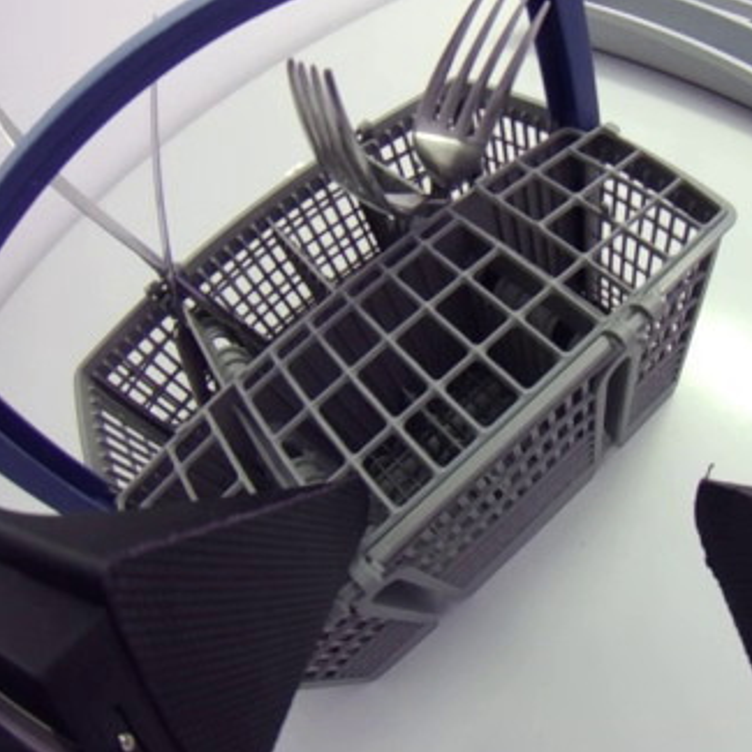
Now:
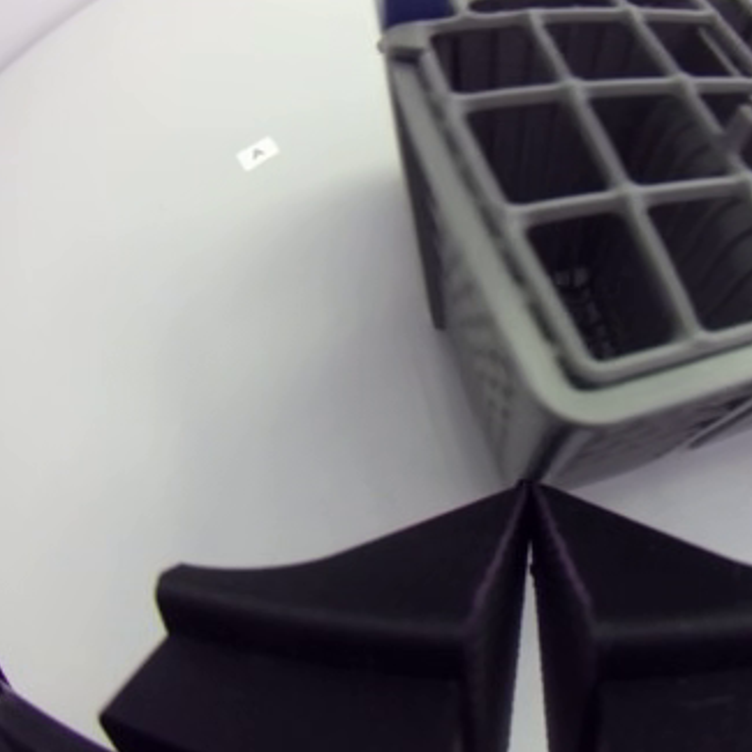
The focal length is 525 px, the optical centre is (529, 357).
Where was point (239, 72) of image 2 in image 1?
hidden
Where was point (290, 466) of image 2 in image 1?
hidden
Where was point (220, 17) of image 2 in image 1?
[123, 282]
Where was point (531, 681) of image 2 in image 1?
out of view
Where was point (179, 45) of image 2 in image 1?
[100, 311]
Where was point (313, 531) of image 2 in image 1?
hidden
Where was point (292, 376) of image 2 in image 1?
hidden
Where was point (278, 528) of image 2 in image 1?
hidden
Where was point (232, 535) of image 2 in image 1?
hidden
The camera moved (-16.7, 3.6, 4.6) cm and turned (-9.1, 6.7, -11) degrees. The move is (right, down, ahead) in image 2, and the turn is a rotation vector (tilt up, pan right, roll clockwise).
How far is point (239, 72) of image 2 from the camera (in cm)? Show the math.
Match in image 1: hidden, so can't triangulate
Estimated depth ≈ 22.5 cm
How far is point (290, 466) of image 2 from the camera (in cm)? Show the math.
Match in image 1: hidden, so can't triangulate
Estimated depth ≈ 15.7 cm
